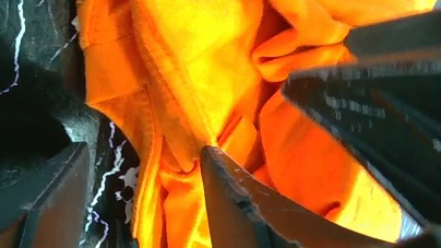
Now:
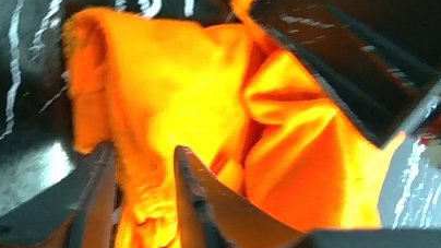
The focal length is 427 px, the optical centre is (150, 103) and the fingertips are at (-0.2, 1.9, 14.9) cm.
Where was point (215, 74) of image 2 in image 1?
[233, 27]
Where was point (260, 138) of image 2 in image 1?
[271, 96]
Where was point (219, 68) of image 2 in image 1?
[237, 20]
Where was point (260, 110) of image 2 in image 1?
[272, 69]
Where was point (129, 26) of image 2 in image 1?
out of view
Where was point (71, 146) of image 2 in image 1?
[83, 101]
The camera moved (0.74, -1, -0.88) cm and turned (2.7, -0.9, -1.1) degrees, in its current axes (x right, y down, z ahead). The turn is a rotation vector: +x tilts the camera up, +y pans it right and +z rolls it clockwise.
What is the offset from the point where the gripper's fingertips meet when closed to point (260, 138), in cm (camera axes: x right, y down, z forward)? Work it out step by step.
In image 1: (271, 96)
Lens distortion: small
Without the rotation = (271, 96) rotated by (-2.7, 0.9, 1.1) degrees = (278, 119)
Parallax in y = 119 − 138 = -19 px
Pixels from centre = 119 − 103 = 16 px
Depth = (focal length × move down − pixels from centre × move ahead) ÷ parallax = (427 × (-1) − 16 × (-0.88)) ÷ (-19) = (-427 − (-14.08)) ÷ (-19) = -412.92 ÷ (-19) = 21.7 cm
Right of the camera = (x − centre x) × depth ÷ focal length = (260 − 150) × 21.7 ÷ 427 = 5.6 cm
Down from the camera = (y − centre y) × depth ÷ focal length = (138 − 103) × 21.7 ÷ 427 = 1.8 cm
From the fingertips = (right, down, depth) − fingertips = (5.6, 1.8, 21.7) − (-0.2, 1.9, 14.9) = (5.8, -0.1, 6.8) cm
Would the fingertips close on that exact spot? no
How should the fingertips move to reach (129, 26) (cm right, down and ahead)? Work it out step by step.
In image 1: out of view, so can't triangulate
Estimated depth ≈ 14.7 cm
Right of the camera = (x − centre x) × depth ÷ focal length = (129 − 150) × 14.7 ÷ 427 = -0.7 cm
Down from the camera = (y − centre y) × depth ÷ focal length = (26 − 103) × 14.7 ÷ 427 = -2.7 cm
From the fingertips = (right, down, depth) − fingertips = (-0.7, -2.7, 14.7) − (-0.2, 1.9, 14.9) = (-0.5, -4.6, -0.2) cm
Would the fingertips close on that exact spot? no
